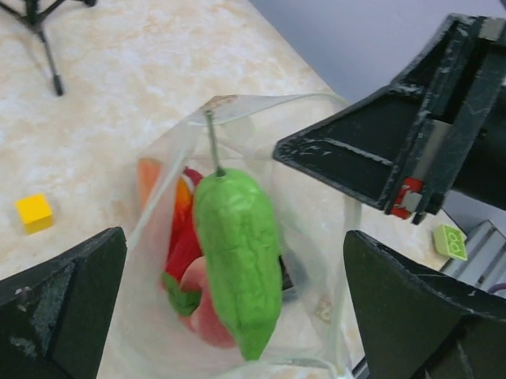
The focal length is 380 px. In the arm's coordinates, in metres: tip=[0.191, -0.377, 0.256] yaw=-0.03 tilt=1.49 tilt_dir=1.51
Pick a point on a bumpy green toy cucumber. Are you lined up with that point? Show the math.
Bumpy green toy cucumber: pixel (239, 244)
Going straight down, the gripper lands at: (137, 360)
Offset right in the picture ≈ 0.016 m
Offset up in the picture ≈ 0.019 m
Picture right, in the arm's axes = (cos(yaw), sin(yaw)) = (cos(-0.03), sin(-0.03)) = (1.000, -0.030)
Picture up, in the arm's axes = (-sin(yaw), cos(yaw)) = (0.030, 1.000)
Move = offset right × picture right + offset up × picture up = 0.016 × (1.000, -0.030) + 0.019 × (0.030, 1.000) = (0.017, 0.019) m
Goal = tip + move = (0.191, -0.377) + (0.017, 0.019) = (0.208, -0.358) m
Length of the move = √(0.017² + 0.019²) = 0.025 m
Lined up (within 0.02 m)? 0.025 ≥ 0.02, so no
